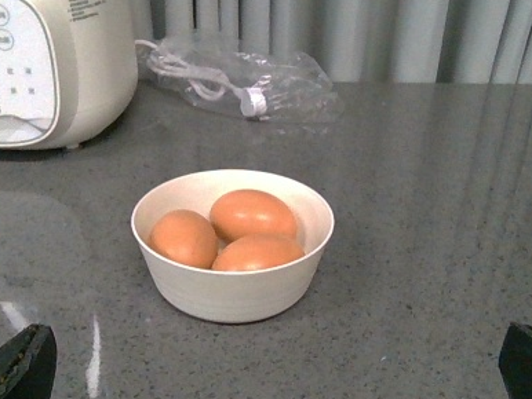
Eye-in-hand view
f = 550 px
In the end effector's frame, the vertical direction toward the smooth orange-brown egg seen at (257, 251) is down.
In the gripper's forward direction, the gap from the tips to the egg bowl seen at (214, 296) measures 15.1 cm.
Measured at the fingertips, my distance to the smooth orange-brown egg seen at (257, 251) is 19.2 cm.
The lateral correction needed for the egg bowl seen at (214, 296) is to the left.
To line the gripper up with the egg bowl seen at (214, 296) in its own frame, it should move 1.3 cm left and 10.9 cm down.
